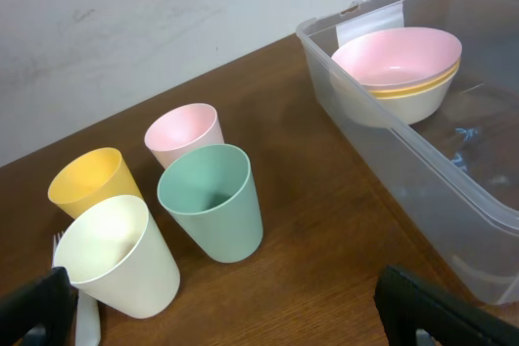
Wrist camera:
- How far does the container seen at (472, 145) sit from the gripper fingertips? Measure in centimeters. Roughly is fine.
- 30 centimeters
